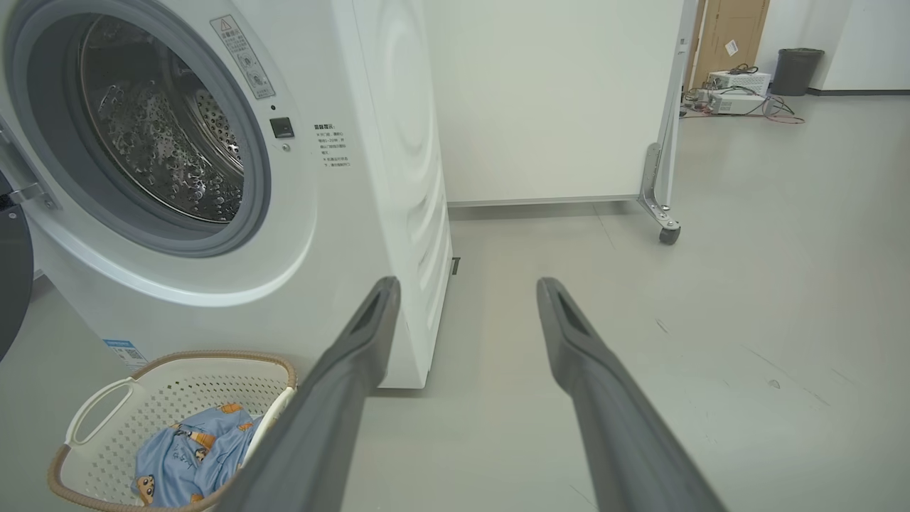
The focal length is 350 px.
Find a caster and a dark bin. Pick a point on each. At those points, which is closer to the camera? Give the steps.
Caster: pixel (668, 233), depth: about 94.5 cm
Dark bin: pixel (798, 59), depth: about 215.4 cm
Compare the depths: 94.5 < 215.4
Closer to the camera: caster
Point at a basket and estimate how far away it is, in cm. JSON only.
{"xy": [188, 382], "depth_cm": 58.0}
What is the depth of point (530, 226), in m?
1.130
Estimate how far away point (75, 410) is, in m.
0.667
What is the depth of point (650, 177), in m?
1.025
